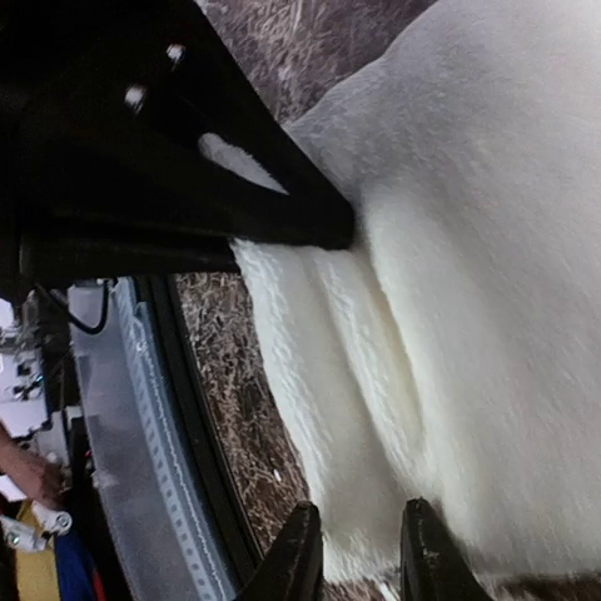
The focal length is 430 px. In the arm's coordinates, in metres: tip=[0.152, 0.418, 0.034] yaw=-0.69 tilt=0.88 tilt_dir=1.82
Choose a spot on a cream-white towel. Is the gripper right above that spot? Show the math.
Cream-white towel: at (535, 351)
Going straight down, the gripper lands at: (366, 517)
Error right in the image ≈ 0.035 m
Error up in the image ≈ 0.041 m
Image right, in the arm's axes = (cos(yaw), sin(yaw)) = (cos(-0.69), sin(-0.69)) = (0.771, -0.637)
Image up, in the arm's axes = (-sin(yaw), cos(yaw)) = (0.637, 0.771)
Move = error right · image right + error up · image up = 0.035 · (0.771, -0.637) + 0.041 · (0.637, 0.771) = (0.053, 0.009) m
Target = tip + move = (0.152, 0.418) + (0.053, 0.009) = (0.205, 0.427) m
Distance to move = √(0.053² + 0.009²) = 0.054 m
Lined up (within 0.02 m)? 0.054 ≥ 0.02, so no
